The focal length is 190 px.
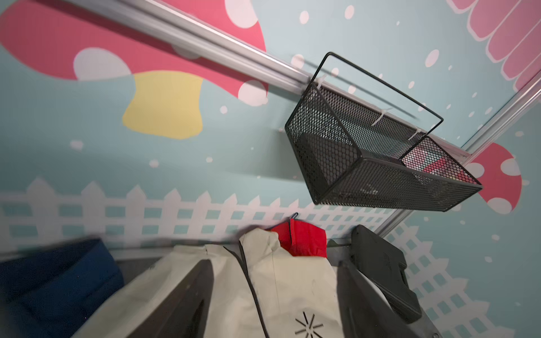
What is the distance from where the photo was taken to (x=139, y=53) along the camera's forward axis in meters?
0.230

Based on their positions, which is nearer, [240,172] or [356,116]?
[356,116]

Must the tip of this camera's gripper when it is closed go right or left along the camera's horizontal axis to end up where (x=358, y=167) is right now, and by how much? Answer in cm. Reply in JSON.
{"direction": "right", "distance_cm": 8.8}

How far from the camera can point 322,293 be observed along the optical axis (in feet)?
1.257

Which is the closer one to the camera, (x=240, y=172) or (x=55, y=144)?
(x=55, y=144)

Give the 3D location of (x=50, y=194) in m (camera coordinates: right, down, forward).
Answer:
(-0.346, 0.044, 0.294)

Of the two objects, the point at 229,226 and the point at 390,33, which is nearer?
the point at 390,33

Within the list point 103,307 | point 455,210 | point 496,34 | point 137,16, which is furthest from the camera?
point 455,210

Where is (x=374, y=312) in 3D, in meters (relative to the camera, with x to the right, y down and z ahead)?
(0.033, 0.046, 0.062)

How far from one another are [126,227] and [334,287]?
0.442 metres

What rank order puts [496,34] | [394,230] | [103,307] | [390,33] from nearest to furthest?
1. [103,307]
2. [390,33]
3. [496,34]
4. [394,230]

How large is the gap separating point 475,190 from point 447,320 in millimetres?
527

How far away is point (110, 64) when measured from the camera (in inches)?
8.94

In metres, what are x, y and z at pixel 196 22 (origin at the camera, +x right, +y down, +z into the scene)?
(-0.082, -0.143, 0.203)

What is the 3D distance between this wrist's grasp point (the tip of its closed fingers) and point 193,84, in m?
0.263

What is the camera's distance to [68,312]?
0.275 meters

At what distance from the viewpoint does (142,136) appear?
0.290 meters

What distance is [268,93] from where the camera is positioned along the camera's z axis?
1.045ft

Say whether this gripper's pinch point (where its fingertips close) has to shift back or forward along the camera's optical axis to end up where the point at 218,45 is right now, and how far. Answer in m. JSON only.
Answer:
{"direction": "forward", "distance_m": 0.131}

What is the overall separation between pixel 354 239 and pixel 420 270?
257 millimetres

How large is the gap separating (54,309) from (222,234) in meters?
0.288

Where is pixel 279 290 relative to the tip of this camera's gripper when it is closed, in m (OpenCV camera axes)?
(0.012, 0.180, 0.272)

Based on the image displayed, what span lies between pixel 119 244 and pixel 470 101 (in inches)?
35.80

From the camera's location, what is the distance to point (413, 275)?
70.0cm

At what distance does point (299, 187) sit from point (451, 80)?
422 mm

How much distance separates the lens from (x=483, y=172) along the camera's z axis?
23.01 inches

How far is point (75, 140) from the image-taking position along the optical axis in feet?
0.860
